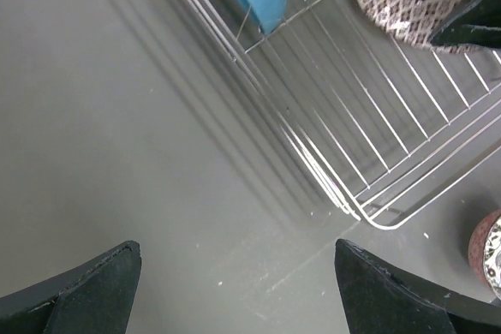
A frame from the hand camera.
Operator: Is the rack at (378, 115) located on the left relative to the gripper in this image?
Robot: No.
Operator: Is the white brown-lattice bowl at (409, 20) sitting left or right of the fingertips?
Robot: Pretty sure it's right.
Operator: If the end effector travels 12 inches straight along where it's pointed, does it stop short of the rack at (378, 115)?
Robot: No.
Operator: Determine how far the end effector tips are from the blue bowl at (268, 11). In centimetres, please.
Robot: Roughly 23.6 centimetres.
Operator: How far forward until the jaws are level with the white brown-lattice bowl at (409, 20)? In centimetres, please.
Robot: Close to 21.2 centimetres.
